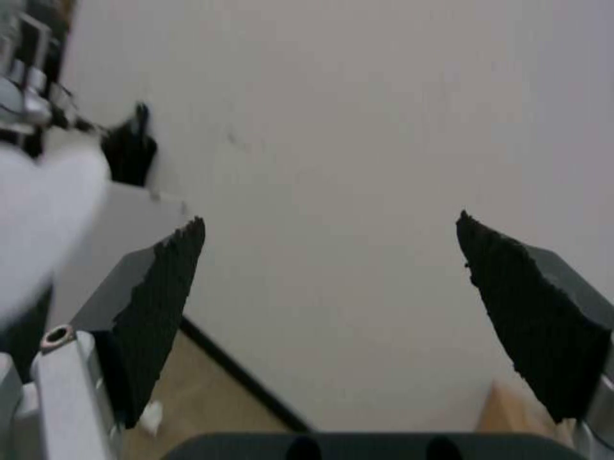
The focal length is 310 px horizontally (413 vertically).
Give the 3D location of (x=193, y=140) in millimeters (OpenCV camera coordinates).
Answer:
(-504, -300, 1367)

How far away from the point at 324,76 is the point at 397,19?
27.1cm

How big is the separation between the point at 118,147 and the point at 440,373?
1.441 meters

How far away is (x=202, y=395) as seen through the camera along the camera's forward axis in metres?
0.975

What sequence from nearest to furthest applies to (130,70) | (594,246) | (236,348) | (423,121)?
1. (594,246)
2. (423,121)
3. (236,348)
4. (130,70)

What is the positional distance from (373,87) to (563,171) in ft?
1.811

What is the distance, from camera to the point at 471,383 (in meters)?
0.862

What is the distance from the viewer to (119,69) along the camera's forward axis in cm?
161.0

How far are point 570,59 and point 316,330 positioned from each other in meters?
0.907

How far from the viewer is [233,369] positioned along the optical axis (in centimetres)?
113.7

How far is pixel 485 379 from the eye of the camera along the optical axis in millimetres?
848

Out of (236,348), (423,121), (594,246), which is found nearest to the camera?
(594,246)

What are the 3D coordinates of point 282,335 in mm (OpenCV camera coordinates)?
(-92, 278, 1117)

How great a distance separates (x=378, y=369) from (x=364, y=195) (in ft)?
1.371

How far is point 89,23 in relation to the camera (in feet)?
5.638

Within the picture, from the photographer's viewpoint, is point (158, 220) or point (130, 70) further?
point (130, 70)

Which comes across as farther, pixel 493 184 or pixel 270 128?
pixel 270 128

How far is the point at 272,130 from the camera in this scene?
1.197 meters

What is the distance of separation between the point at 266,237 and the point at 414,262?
1.757 ft

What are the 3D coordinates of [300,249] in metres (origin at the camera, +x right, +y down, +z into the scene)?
(-0.025, 0.048, 1.113)

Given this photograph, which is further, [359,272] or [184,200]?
[184,200]

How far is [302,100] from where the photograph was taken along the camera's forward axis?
114.4cm

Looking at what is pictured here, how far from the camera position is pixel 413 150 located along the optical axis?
965mm
